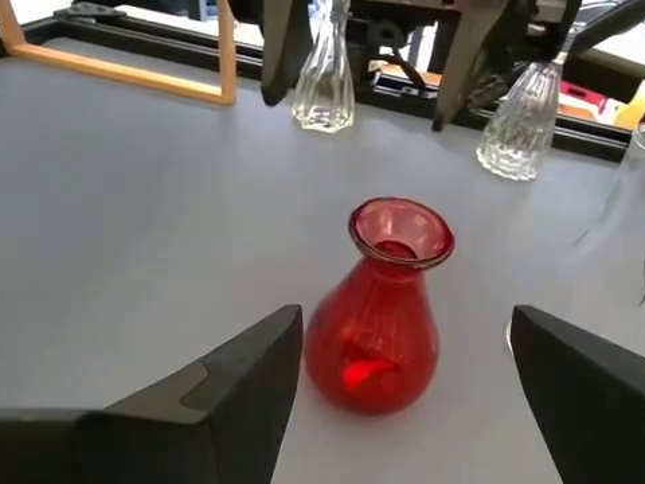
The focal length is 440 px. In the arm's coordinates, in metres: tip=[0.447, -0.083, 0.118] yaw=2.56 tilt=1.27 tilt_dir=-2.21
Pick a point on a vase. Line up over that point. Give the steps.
Vase: pixel (375, 323)
Where the gripper would land: below the picture
Error right in the picture ≈ 0.003 m
Error up in the picture ≈ 0.045 m
Picture right, in the arm's axes = (cos(yaw), sin(yaw)) = (cos(2.56), sin(2.56)) = (-0.836, 0.549)
Picture up, in the arm's axes = (-sin(yaw), cos(yaw)) = (-0.549, -0.836)
Move = error right × picture right + error up × picture up = 0.003 × (-0.836, 0.549) + 0.045 × (-0.549, -0.836) = (-0.027, -0.036) m
Target = tip + move = (0.447, -0.083) + (-0.027, -0.036) = (0.420, -0.119) m
Distance to move = √((-0.027)² + (-0.036)²) = 0.045 m
Lined up already (within 0.02 m)? 0.045 ≥ 0.02, so no
